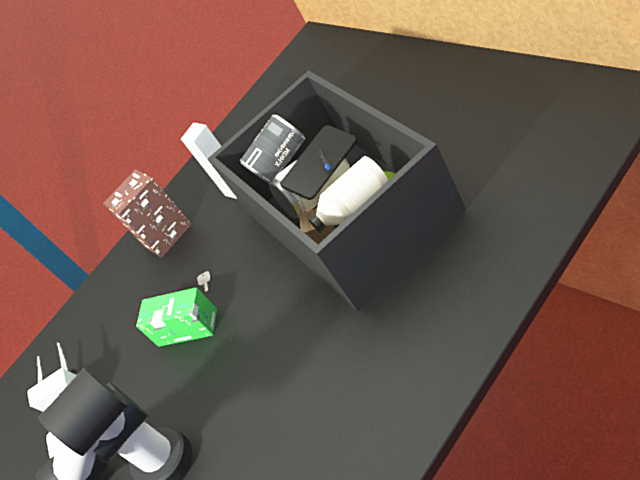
A string stretched from the can seen at (272, 149) to the box seen at (148, 213) would measure 1.0 feet.
From the lens, the box seen at (148, 213) is about 5.2 feet away.
Of the bottle seen at (348, 194) and the point at (19, 265), the one in front from the camera's view is the bottle seen at (348, 194).
From the viewpoint of this photo, the point at (578, 464) is 6.4 feet away.
The can seen at (272, 149) lies at roughly 4.8 feet from the camera.
The depth at the point at (136, 94) is 12.7 feet.
The camera's distance to the point at (149, 314) comes out to 4.8 feet.
